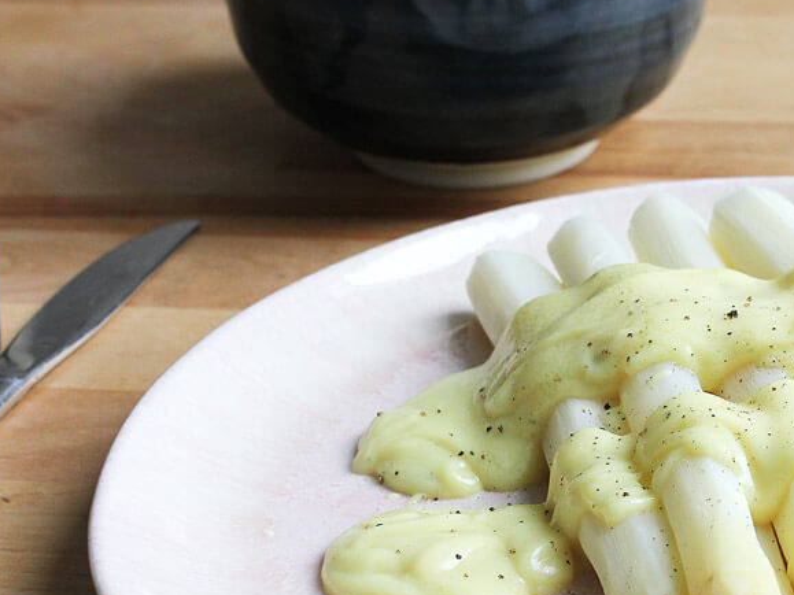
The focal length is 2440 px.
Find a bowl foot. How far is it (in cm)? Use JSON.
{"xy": [479, 169], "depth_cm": 68.2}
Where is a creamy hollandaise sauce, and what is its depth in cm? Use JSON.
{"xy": [738, 432], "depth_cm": 48.8}
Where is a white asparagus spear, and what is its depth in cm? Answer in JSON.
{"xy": [635, 577], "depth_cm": 46.5}
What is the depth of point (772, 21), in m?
0.814
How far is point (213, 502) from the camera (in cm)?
51.5
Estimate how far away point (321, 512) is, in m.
0.516
